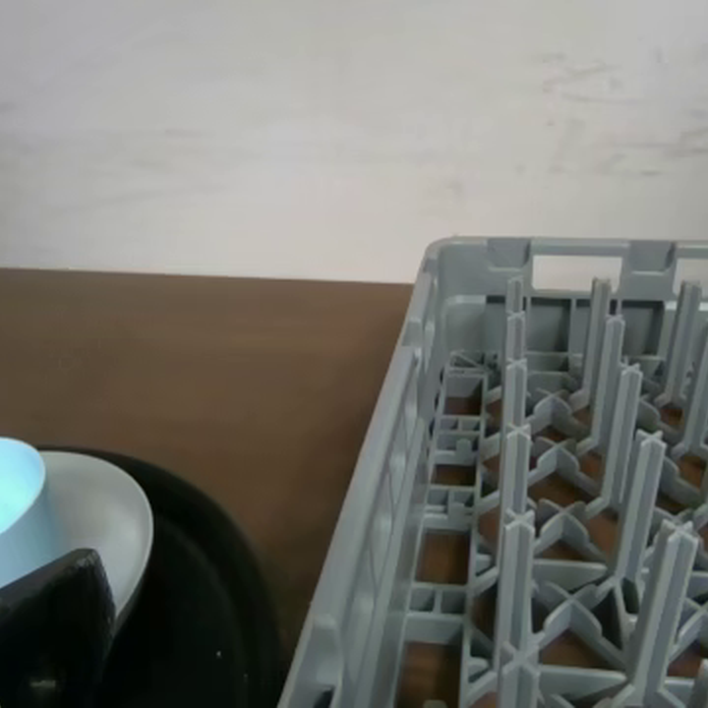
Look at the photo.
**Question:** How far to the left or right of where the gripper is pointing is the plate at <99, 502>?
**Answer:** 17.5 centimetres to the left

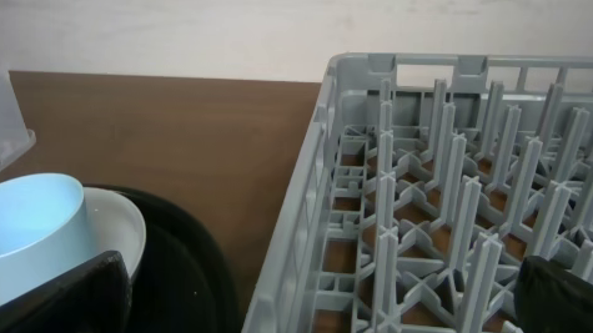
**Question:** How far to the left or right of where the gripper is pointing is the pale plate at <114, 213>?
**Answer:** 18.5 centimetres to the left

